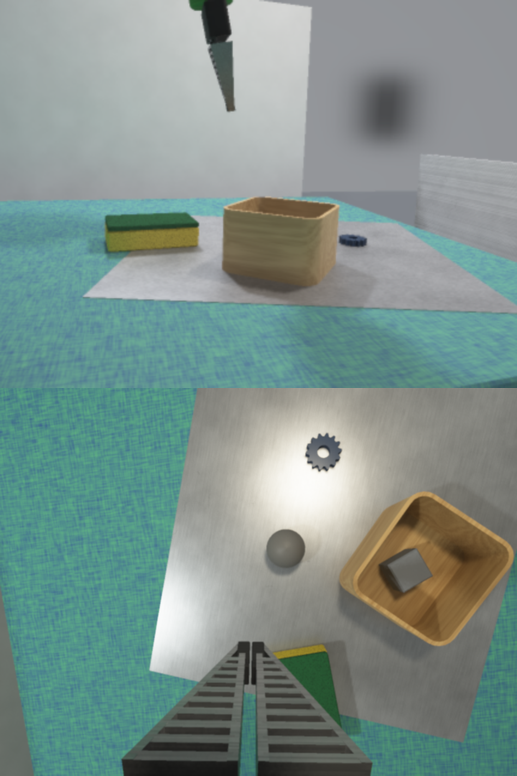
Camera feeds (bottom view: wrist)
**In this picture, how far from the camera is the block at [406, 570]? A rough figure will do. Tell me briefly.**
Roughly 290 millimeters from the viewpoint.

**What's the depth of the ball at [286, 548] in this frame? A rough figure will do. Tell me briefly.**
About 292 millimeters from the camera.

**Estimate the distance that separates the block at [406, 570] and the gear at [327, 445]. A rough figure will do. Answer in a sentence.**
It comes to 148 millimeters.

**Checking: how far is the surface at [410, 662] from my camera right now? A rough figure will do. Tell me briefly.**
330 millimeters or so.

